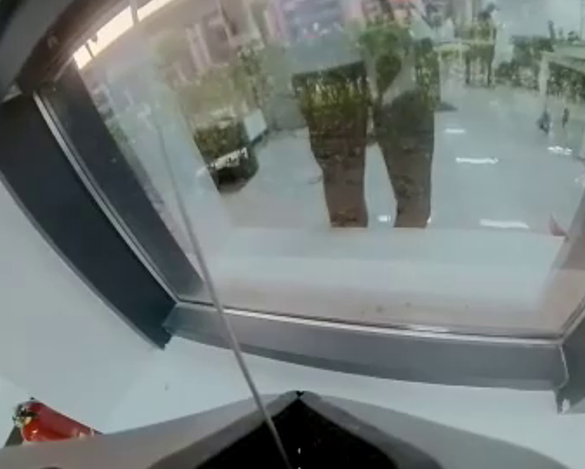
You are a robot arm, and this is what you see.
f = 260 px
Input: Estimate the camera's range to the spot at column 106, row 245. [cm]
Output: 46.5 cm
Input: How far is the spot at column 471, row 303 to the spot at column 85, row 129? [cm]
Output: 79.9 cm
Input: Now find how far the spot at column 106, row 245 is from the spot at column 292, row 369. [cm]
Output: 44.2 cm
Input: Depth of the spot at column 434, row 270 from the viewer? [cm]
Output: 50.5 cm
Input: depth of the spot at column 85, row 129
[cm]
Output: 40.7 cm
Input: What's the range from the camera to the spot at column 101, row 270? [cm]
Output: 45.6 cm
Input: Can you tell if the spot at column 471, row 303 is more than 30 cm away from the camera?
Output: yep
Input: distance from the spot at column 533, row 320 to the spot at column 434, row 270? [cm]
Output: 22.4 cm
